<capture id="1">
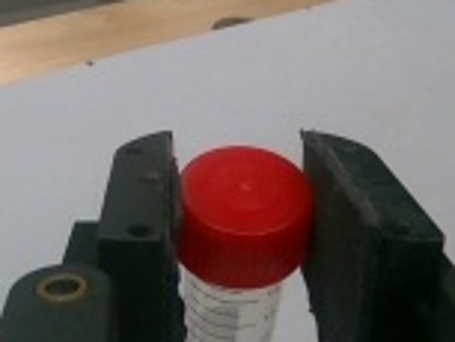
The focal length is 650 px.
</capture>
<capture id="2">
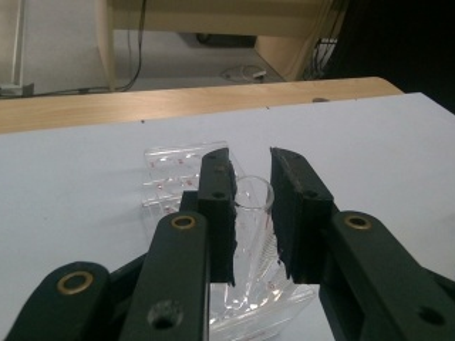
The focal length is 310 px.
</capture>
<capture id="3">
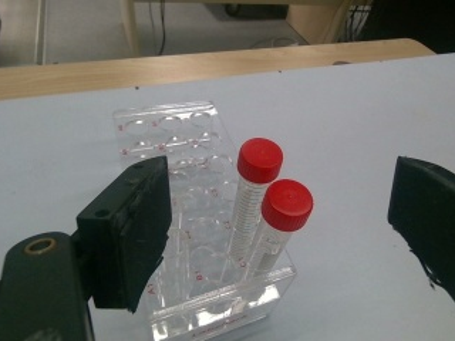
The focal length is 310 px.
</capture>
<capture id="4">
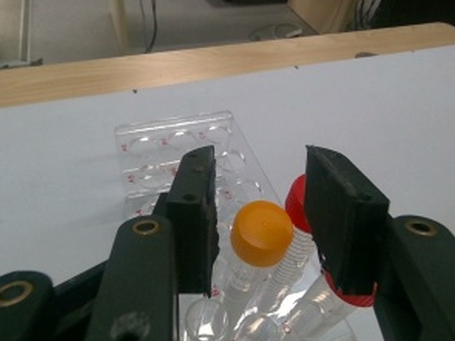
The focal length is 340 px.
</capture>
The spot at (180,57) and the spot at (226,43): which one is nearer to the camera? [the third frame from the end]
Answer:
spot at (180,57)
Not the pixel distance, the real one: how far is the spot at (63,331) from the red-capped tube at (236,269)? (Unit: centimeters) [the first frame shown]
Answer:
3.1
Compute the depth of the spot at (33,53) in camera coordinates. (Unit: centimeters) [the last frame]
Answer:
156.1
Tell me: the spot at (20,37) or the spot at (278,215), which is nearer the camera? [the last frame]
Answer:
spot at (278,215)
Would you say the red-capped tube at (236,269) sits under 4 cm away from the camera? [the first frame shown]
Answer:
no
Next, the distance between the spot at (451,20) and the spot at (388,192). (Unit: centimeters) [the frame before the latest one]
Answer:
111.2
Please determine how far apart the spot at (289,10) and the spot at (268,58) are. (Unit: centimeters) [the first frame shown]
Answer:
12.2
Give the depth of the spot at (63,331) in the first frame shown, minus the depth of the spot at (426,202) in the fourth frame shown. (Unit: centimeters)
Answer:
-22.9
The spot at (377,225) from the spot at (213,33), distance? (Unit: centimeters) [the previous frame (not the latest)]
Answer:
194.6
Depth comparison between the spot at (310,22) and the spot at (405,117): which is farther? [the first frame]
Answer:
spot at (310,22)
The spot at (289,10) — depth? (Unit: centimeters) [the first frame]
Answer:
57.7
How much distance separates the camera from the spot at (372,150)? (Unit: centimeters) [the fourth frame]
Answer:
33.0
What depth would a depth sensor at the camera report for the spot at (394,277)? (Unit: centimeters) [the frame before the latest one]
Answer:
24.5
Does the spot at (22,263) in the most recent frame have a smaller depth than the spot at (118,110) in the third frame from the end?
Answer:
yes
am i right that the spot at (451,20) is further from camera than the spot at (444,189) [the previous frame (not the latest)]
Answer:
yes
